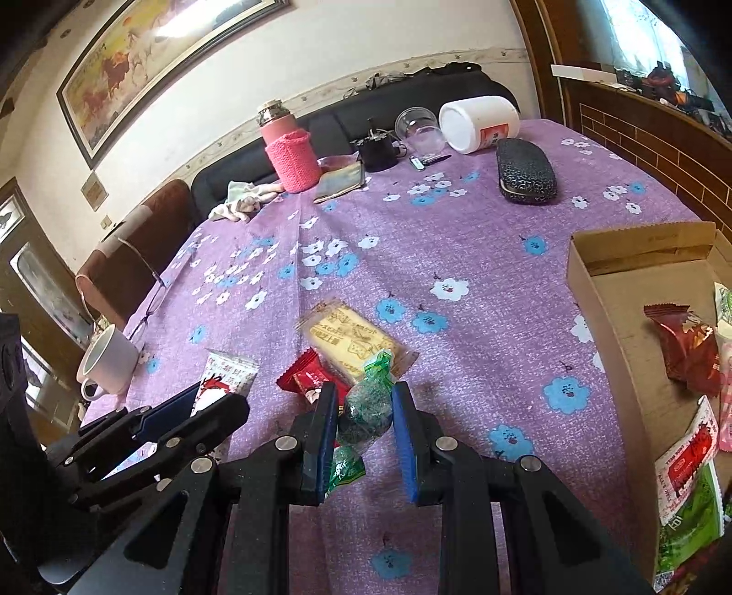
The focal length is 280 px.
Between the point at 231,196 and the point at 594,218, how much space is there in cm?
66.3

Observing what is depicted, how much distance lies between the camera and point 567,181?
22.9 cm

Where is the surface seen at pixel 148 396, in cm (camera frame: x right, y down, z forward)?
(-24.8, 9.3, 24.8)

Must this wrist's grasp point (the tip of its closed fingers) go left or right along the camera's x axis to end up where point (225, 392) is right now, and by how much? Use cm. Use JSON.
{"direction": "left", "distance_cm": 7.4}

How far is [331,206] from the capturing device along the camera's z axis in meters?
0.37

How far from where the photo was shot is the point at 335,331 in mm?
194

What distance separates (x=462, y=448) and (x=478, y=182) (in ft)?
1.01

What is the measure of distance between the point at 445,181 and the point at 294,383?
29.5 centimetres

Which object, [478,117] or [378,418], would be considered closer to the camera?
[378,418]

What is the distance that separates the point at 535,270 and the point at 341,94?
1572 mm

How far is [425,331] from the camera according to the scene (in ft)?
0.59

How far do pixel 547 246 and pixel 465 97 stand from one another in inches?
52.39

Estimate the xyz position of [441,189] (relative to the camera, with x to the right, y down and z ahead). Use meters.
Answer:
(0.095, -0.150, 0.302)

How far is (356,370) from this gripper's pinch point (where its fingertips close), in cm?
3.7

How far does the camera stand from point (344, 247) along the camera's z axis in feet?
0.88

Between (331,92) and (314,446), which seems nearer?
(314,446)

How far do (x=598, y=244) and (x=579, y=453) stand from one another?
0.439 feet

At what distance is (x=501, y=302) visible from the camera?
0.17 m

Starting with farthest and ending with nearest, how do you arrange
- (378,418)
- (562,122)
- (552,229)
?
1. (562,122)
2. (552,229)
3. (378,418)

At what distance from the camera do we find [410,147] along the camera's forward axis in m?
0.41

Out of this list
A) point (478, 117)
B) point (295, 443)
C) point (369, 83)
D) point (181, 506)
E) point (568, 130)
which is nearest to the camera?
point (181, 506)

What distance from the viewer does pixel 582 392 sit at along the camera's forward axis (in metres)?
0.12

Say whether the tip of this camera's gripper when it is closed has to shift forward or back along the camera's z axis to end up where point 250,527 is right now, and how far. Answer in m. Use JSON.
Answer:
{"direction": "back", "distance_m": 0.084}

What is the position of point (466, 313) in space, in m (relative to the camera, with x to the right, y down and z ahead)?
(0.071, -0.002, 0.180)

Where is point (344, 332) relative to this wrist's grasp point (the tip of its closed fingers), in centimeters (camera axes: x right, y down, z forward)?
(-1.3, -2.5, 6.1)

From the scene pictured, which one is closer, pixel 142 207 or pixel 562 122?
pixel 562 122

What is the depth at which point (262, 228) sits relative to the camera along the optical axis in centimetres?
41.7
